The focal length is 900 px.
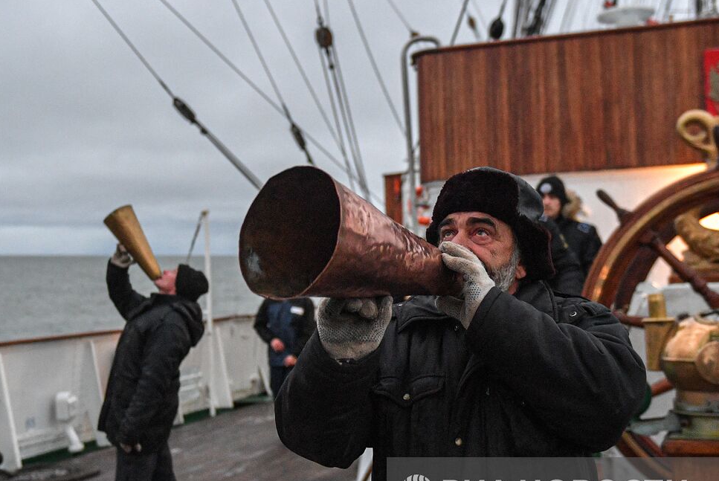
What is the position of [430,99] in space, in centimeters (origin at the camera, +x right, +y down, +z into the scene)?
(50, -97, 627)

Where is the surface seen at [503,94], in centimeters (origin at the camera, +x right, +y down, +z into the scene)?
(98, -100, 616)

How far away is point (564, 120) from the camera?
19.8ft

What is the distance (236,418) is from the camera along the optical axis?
363 inches

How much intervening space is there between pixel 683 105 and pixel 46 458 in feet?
18.0

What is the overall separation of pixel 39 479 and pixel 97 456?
974mm

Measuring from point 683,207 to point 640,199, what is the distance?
106 inches

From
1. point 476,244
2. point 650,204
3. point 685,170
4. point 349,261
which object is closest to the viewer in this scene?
point 349,261

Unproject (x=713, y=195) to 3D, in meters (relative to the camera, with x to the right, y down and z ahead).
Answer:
(1.31, -0.16, 3.29)

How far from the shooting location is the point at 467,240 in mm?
1567

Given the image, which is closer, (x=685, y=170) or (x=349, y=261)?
(x=349, y=261)

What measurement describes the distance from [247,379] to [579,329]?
9.55m

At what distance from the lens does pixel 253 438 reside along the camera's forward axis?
7.93 meters

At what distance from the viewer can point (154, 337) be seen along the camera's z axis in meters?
3.98

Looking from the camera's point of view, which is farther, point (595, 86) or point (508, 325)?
point (595, 86)

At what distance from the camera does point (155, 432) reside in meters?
3.87

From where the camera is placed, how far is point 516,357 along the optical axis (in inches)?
54.0

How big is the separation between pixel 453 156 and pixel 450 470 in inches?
193

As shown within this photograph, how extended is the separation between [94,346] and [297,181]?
7209 millimetres

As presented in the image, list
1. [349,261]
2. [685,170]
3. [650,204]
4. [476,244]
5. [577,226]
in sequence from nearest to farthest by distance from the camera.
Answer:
[349,261] < [476,244] < [650,204] < [577,226] < [685,170]

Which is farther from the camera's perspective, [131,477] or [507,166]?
[507,166]

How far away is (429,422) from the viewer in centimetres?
152

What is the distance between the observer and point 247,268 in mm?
1302
